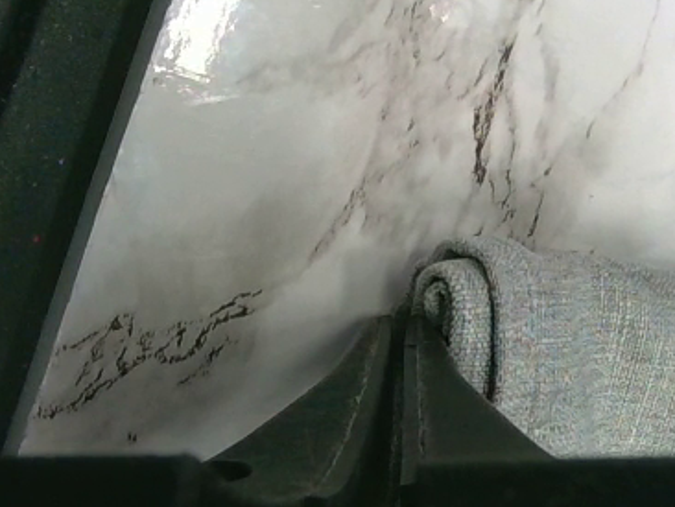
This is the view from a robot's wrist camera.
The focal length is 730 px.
the spot at <235, 153> depth: 5.2 in.
the spot at <535, 155> depth: 6.3 in.
the spot at <651, 194> depth: 7.0 in.
the spot at <319, 367> depth: 5.9 in.
the spot at <476, 15> depth: 5.7 in.
the spot at <288, 50> depth: 5.2 in.
estimated 3D distance, the spot at <476, 15> to the spot at <535, 155>: 1.4 in.
the spot at <155, 419> observed depth: 5.5 in.
